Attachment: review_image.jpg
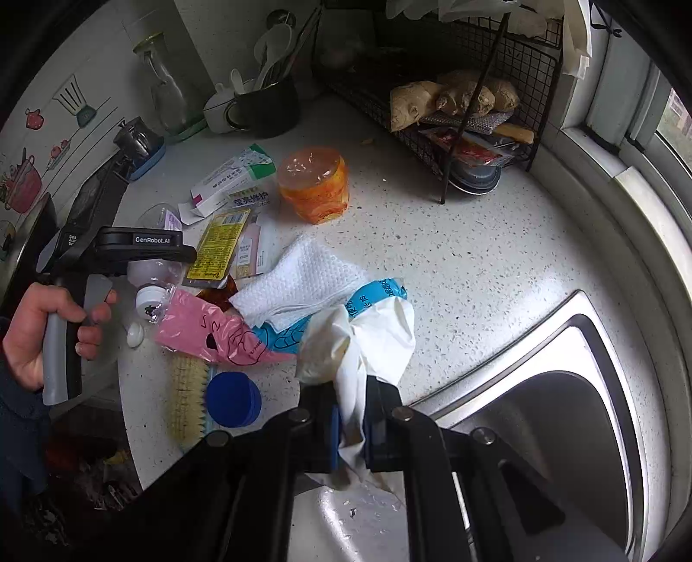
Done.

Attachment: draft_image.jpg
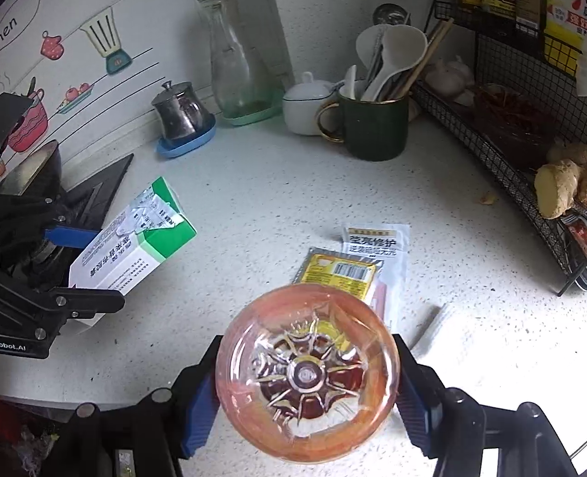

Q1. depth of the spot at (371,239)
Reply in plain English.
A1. Somewhere near 27.0 cm.

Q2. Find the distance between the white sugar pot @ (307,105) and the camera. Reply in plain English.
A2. 39.0 cm or so.

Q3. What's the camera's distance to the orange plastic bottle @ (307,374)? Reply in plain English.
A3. Roughly 8.6 cm from the viewpoint.

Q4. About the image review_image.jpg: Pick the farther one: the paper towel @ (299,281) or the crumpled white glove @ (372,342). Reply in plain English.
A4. Looks like the paper towel.

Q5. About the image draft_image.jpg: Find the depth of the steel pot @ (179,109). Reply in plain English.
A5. About 43.4 cm from the camera.

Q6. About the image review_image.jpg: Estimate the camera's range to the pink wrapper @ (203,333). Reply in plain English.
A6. Estimated at 19.7 cm.

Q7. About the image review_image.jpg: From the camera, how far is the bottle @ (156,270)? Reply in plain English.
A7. I'd estimate 21.9 cm.

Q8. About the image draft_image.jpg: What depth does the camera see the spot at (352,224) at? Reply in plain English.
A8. It's about 28.7 cm away.

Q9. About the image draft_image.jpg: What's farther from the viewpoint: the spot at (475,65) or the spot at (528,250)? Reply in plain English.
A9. The spot at (475,65).

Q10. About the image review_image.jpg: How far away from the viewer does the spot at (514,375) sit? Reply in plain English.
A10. It's about 17.6 cm away.

